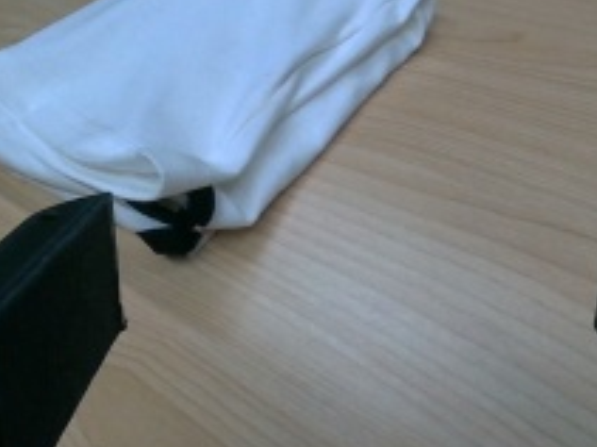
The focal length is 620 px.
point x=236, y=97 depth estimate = 24.6 centimetres
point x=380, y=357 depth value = 18.5 centimetres
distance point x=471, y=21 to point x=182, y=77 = 13.9 centimetres
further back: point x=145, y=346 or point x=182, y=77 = Point x=182, y=77
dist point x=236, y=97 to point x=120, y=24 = 8.3 centimetres
